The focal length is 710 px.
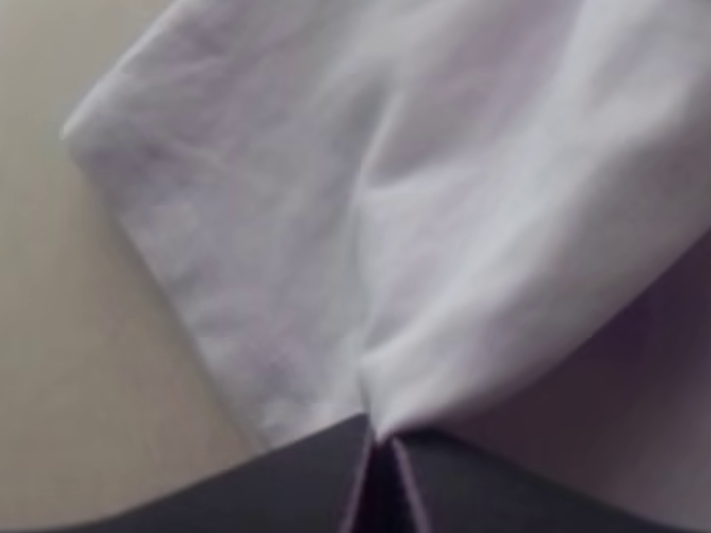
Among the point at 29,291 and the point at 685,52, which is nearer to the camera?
the point at 685,52

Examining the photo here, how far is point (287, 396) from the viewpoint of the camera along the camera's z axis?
0.154 m

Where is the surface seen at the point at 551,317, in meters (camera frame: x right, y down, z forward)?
(0.033, 0.009, 0.117)

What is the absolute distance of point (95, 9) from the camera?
238 millimetres

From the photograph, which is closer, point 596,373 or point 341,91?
point 596,373

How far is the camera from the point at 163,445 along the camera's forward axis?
0.172 m

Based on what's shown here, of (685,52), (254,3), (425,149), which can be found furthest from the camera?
(254,3)

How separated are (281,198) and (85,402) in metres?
0.082

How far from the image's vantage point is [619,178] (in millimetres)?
116

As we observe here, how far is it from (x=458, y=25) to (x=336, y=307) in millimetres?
69

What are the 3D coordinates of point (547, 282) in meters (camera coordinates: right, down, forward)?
(0.032, 0.003, 0.117)

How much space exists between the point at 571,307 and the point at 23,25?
250mm

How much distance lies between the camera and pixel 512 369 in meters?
0.117

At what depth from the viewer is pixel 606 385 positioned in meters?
0.129

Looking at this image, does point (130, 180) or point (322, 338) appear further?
point (130, 180)

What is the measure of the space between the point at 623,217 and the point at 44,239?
176 millimetres

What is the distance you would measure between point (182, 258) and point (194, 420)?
4.1cm

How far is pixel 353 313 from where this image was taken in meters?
0.150

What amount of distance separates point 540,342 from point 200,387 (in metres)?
0.089

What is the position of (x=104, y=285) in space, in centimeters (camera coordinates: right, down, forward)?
(-7.2, 0.6, 19.6)

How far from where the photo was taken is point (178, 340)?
178 millimetres

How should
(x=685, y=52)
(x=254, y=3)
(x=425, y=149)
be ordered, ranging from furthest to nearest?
(x=254, y=3), (x=425, y=149), (x=685, y=52)

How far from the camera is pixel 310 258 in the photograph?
0.524 ft
